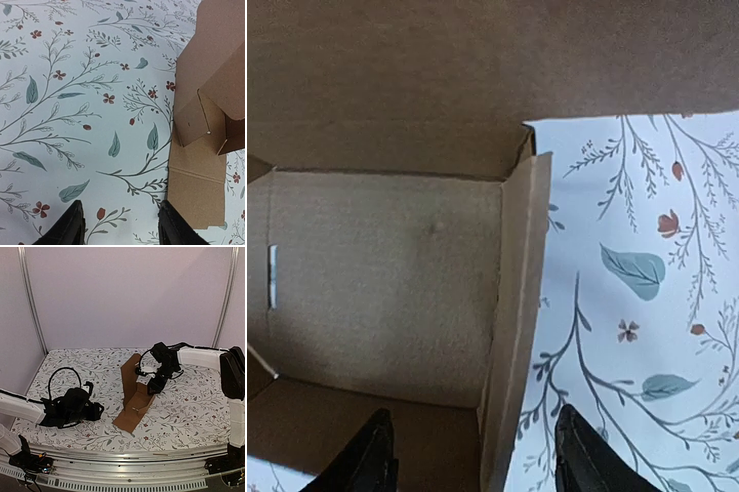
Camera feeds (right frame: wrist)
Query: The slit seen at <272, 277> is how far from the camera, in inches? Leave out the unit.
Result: 5.5
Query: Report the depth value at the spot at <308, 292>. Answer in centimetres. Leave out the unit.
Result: 13.9
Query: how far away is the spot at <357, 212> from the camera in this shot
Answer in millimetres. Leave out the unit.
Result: 138
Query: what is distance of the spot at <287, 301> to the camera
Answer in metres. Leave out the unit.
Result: 0.140
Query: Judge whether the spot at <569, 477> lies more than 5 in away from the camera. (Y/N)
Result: N.
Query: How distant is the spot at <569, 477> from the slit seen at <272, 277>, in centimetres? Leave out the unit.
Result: 14.5
